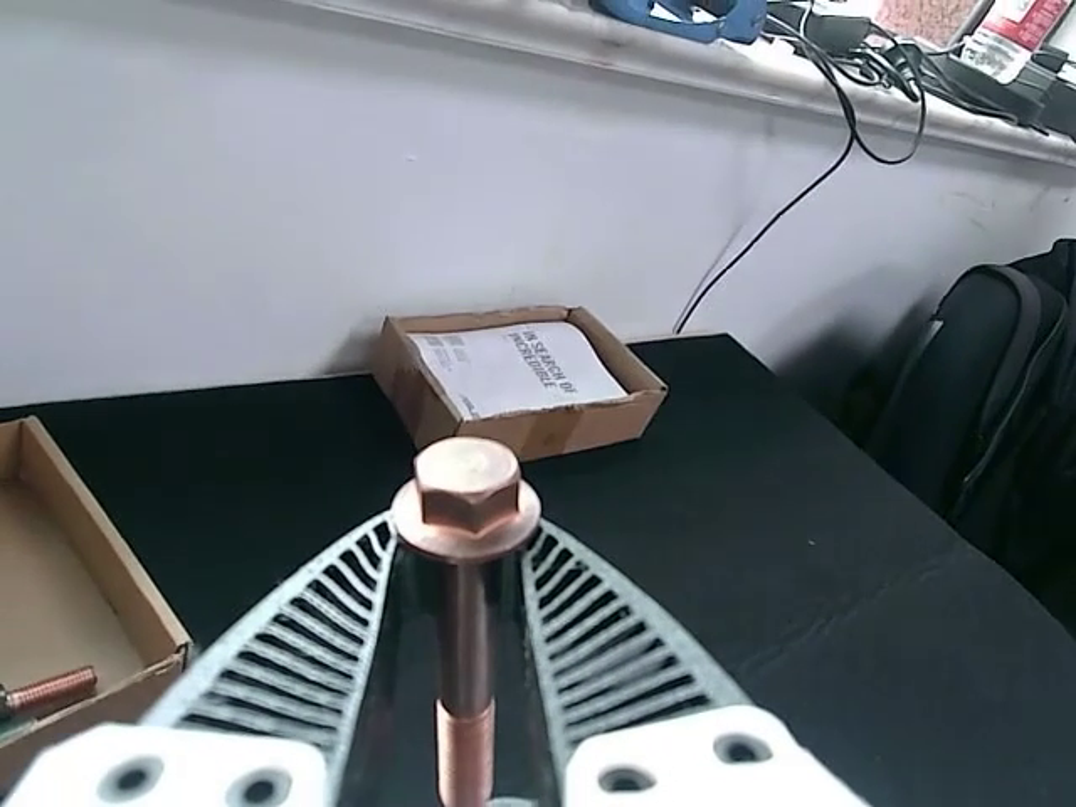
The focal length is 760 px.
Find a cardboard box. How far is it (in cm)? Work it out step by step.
Pixel: (562, 429)
Opposite edges: (386, 394), (653, 373)
Size in the image = sqrt((653 - 386)^2 + (394 - 373)^2) = 268 px
True size: about 19.7 cm
Depth = focal length * true size / size in the image = 760 * 19.7 / 268 = 55.9 cm
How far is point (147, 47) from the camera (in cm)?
34.9
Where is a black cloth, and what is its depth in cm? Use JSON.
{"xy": [905, 659], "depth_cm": 52.4}
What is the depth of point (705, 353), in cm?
77.9
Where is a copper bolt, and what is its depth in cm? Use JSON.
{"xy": [42, 696], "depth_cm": 29.6}
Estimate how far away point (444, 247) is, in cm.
52.4
